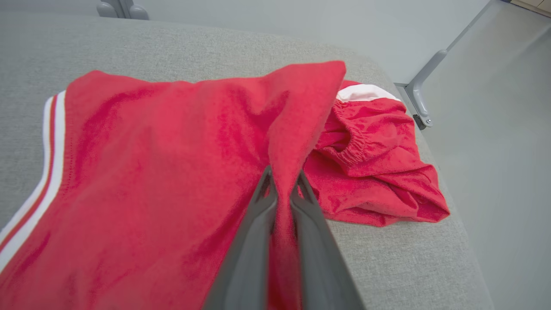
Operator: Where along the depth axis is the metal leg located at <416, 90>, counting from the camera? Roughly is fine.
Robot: 0.83m
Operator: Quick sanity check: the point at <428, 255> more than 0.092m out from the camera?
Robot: yep
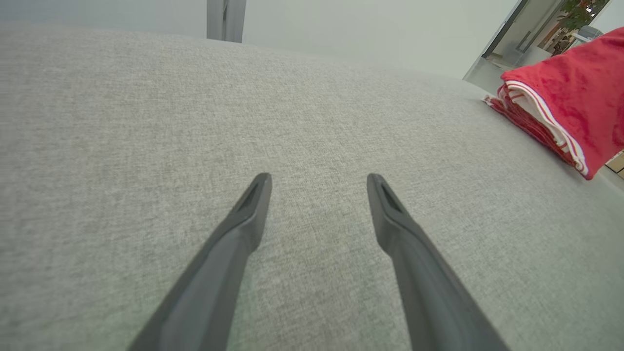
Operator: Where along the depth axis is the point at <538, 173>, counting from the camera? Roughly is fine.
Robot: 0.25m
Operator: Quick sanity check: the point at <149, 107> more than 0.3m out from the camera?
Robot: nope
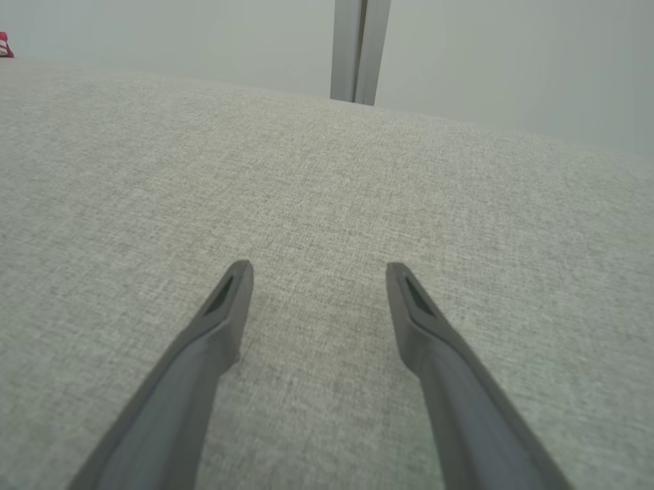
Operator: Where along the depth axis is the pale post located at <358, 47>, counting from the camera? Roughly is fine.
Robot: 0.51m
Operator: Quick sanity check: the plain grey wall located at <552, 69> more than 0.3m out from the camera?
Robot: yep
